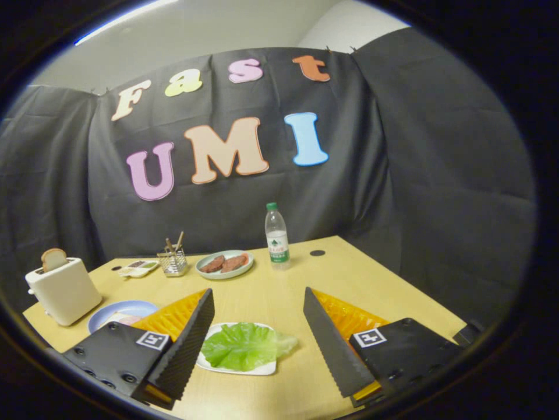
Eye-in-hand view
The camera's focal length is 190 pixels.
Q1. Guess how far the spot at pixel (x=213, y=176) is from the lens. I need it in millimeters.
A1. 896 mm

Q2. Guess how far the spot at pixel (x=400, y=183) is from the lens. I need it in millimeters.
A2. 879 mm

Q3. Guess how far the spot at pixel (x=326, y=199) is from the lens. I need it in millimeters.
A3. 913 mm

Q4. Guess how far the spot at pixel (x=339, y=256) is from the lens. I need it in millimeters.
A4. 635 mm

